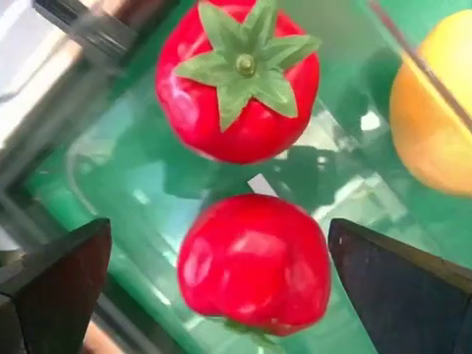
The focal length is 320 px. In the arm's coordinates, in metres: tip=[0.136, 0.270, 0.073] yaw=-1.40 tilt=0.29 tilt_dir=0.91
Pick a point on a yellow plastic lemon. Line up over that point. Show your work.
Yellow plastic lemon: at (444, 157)
Spot straight below the gripper: (227, 227)
Gap right in the picture ≈ 0.079 m
Gap up in the picture ≈ 0.025 m
Picture right, in the arm's axes = (cos(yaw), sin(yaw)) = (cos(-1.40), sin(-1.40)) = (0.170, -0.985)
Picture up, in the arm's axes = (-sin(yaw), cos(yaw)) = (0.985, 0.170)
Move = gap right · picture right + gap up · picture up = 0.079 · (0.170, -0.985) + 0.025 · (0.985, 0.170) = (0.038, -0.074) m
New position = tip + move = (0.136, 0.270) + (0.038, -0.074) = (0.174, 0.196) m
Distance to move = √(0.038² + (-0.074)²) = 0.083 m
Lined up before moving (within 0.02 m)? 0.083 ≥ 0.02, so no
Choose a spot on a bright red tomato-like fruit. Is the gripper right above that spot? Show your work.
Bright red tomato-like fruit: at (237, 75)
Spot straight below the gripper: (227, 227)
Gap right in the picture ≈ 0.003 m
Gap up in the picture ≈ 0.054 m
Picture right, in the arm's axes = (cos(yaw), sin(yaw)) = (cos(-1.40), sin(-1.40)) = (0.170, -0.985)
Picture up, in the arm's axes = (-sin(yaw), cos(yaw)) = (0.985, 0.170)
Move = gap right · picture right + gap up · picture up = 0.003 · (0.170, -0.985) + 0.054 · (0.985, 0.170) = (0.054, 0.006) m
New position = tip + move = (0.136, 0.270) + (0.054, 0.006) = (0.190, 0.276) m
Distance to move = √(0.054² + 0.006²) = 0.054 m
Lined up (within 0.02 m)? 0.054 ≥ 0.02, so no
